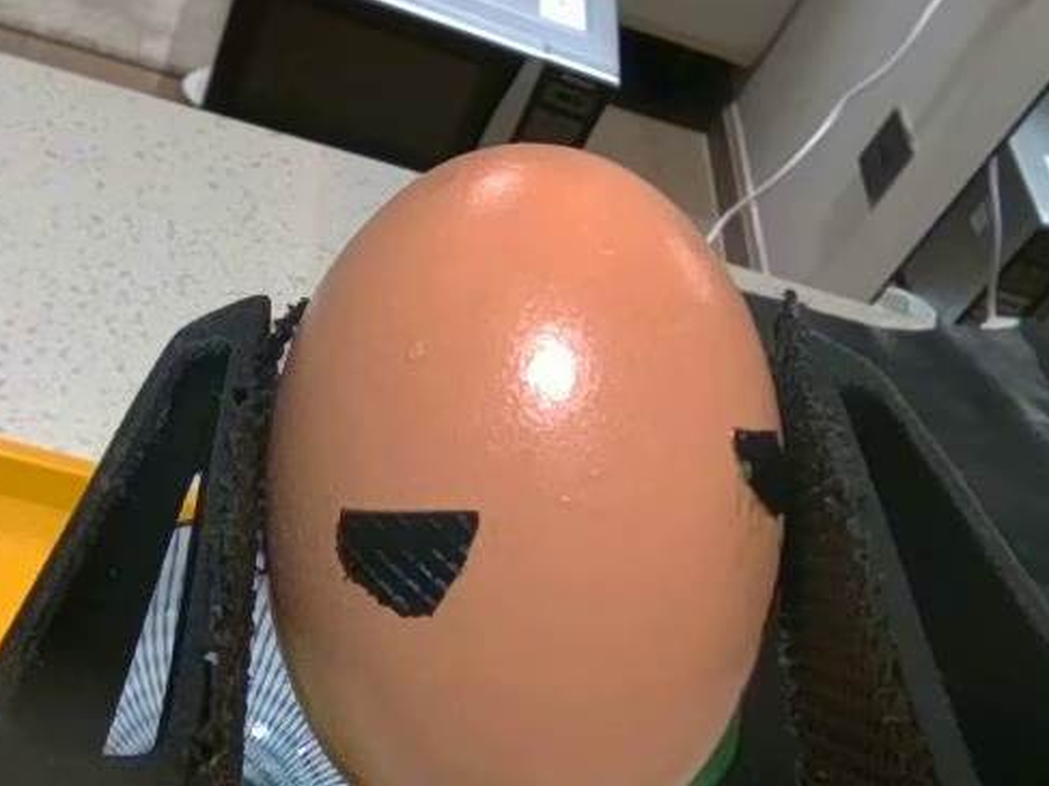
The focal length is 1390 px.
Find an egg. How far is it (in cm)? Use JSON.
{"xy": [528, 429], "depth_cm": 9.5}
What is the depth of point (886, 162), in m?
1.655
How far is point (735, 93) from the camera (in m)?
2.119
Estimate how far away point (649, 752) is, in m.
0.103
